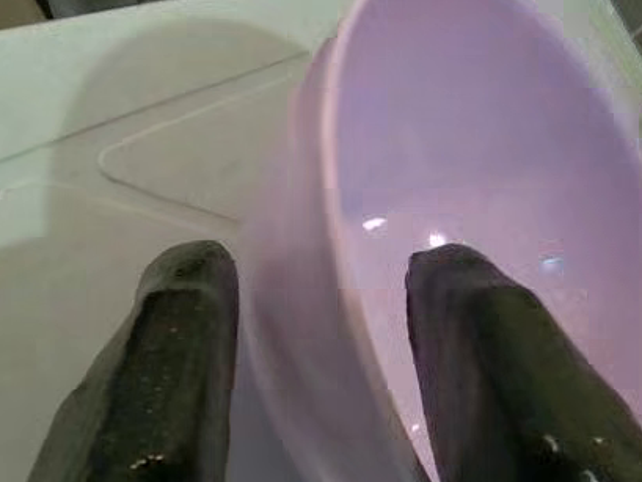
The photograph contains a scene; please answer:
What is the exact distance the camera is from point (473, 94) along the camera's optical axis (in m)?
0.185

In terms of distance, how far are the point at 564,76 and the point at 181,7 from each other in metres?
0.111

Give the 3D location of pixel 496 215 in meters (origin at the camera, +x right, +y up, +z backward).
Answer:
(0.056, 0.008, -0.207)

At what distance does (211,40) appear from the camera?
0.187 metres

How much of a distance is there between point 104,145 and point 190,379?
0.100 m

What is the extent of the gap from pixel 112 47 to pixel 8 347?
0.266ft

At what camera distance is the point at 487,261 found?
9.3cm

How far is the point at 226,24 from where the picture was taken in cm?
19.3

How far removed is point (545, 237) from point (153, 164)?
0.404ft

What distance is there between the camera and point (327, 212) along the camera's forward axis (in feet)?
0.290

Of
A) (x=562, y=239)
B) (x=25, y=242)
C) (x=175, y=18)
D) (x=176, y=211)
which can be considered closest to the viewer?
(x=25, y=242)

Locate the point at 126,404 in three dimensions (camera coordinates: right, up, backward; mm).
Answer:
(-19, -16, -61)

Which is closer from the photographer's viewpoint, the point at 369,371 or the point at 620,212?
the point at 369,371

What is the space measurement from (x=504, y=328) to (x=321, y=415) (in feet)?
0.130

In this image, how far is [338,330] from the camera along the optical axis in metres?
0.087

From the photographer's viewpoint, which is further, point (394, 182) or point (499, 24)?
point (394, 182)

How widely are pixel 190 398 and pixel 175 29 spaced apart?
14.0 cm

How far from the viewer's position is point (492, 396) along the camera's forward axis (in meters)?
0.067

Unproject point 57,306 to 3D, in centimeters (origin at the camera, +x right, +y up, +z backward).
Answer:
(-5.4, -1.3, -12.8)

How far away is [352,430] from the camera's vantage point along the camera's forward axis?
0.300ft

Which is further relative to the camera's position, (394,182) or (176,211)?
(394,182)

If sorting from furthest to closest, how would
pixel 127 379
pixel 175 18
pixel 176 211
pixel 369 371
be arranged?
pixel 175 18 > pixel 176 211 > pixel 369 371 > pixel 127 379

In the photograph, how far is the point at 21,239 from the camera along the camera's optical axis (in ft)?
0.421
